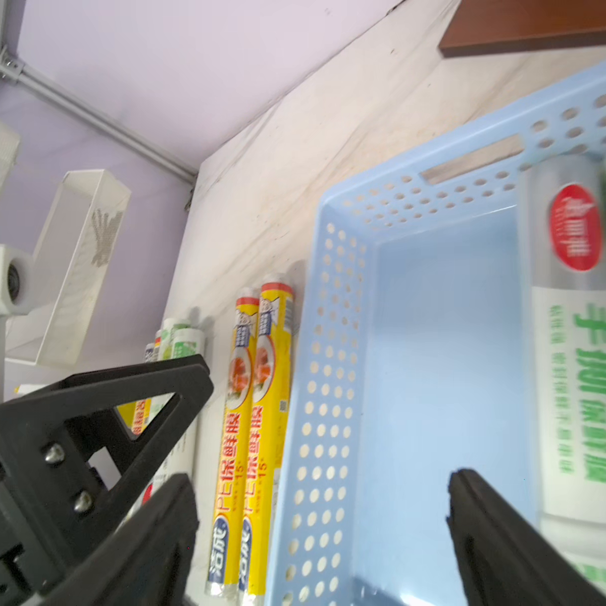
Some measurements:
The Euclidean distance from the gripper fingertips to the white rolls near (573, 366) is 156 mm.
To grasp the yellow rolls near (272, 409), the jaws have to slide left.
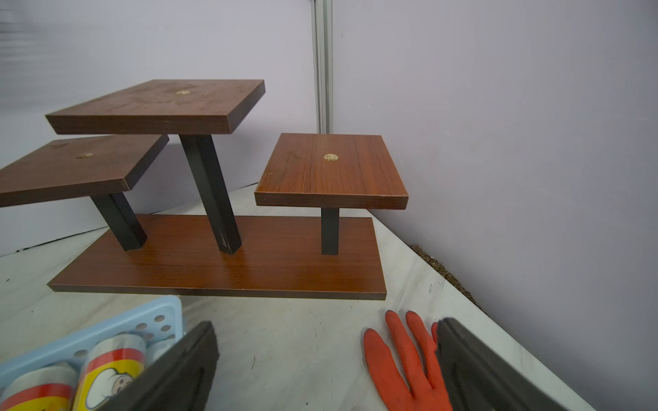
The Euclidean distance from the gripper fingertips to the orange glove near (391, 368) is 197 mm.
